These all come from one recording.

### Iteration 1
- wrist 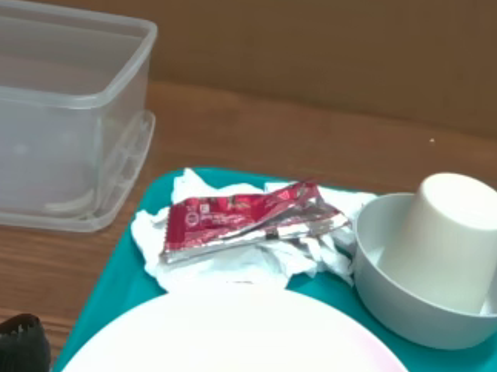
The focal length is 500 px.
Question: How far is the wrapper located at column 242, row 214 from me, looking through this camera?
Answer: That's 33.9 cm.

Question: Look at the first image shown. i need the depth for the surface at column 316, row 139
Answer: Around 54.0 cm.

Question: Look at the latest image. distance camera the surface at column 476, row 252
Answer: The camera is 28.7 cm from the surface at column 476, row 252.


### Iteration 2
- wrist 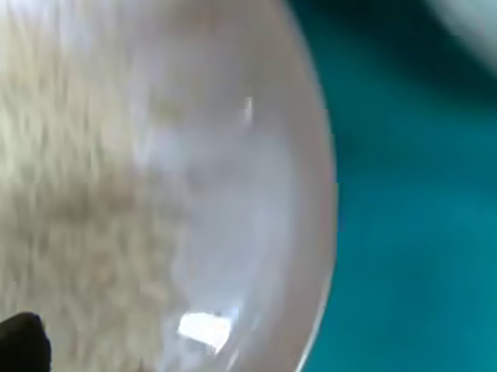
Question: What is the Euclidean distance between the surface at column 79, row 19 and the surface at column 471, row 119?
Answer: That's roughly 9.6 cm.

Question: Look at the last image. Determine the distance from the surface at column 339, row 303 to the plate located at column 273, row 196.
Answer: That's roughly 3.5 cm.

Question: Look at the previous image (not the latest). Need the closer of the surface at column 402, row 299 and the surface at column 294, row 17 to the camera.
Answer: I'd say the surface at column 402, row 299.


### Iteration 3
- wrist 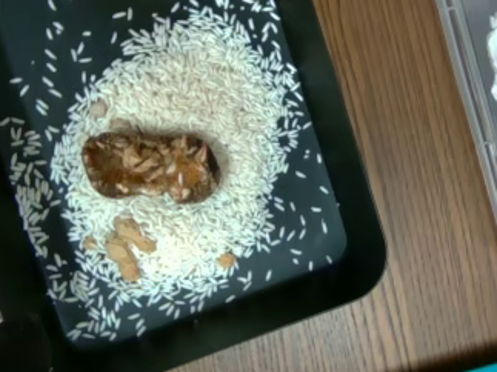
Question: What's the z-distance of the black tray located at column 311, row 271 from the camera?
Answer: Depth: 29.3 cm.

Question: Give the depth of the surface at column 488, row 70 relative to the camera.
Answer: Approximately 28.7 cm.

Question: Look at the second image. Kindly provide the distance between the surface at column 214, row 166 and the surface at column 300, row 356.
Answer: Roughly 5.7 cm in a straight line.


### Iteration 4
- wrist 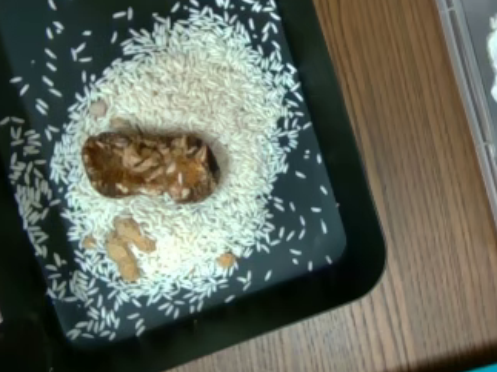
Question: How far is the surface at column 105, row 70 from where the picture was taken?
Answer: I'd estimate 27.5 cm.

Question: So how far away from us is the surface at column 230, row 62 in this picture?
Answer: Its depth is about 28.1 cm.

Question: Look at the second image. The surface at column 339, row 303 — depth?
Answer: Its depth is about 13.3 cm.

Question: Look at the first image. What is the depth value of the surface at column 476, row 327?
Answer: Depth: 28.2 cm.


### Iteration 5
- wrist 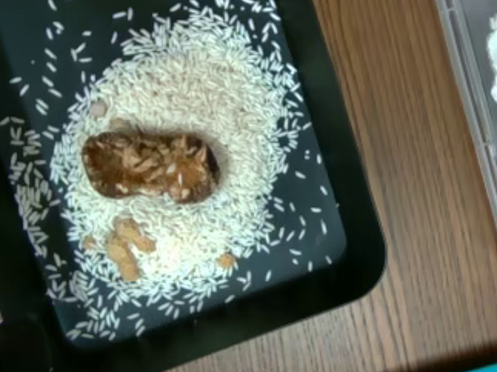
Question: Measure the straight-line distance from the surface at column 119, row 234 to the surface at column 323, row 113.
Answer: About 13.0 cm.

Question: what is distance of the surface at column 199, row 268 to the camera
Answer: The camera is 28.5 cm from the surface at column 199, row 268.

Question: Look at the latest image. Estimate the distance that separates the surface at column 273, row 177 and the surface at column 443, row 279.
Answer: The distance is about 12.5 cm.

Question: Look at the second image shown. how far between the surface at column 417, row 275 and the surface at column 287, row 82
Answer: It comes to 6.1 cm.

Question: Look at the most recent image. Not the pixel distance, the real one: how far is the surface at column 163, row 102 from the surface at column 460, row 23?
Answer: 18.3 cm

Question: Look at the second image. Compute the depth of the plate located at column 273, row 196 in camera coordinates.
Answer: Its depth is about 12.5 cm.

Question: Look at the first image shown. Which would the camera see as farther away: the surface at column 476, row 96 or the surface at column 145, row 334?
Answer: The surface at column 476, row 96, by depth.

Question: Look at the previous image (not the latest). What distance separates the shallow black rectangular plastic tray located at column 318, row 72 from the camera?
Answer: The camera is 26.7 cm from the shallow black rectangular plastic tray located at column 318, row 72.

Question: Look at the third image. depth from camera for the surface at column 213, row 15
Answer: 27.9 cm from the camera.

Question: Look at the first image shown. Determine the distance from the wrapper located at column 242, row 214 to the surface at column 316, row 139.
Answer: Straight line: 22.7 cm.

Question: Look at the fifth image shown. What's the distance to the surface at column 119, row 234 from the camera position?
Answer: 27.9 cm from the camera.

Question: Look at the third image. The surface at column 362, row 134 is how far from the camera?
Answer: It's about 29.4 cm away.

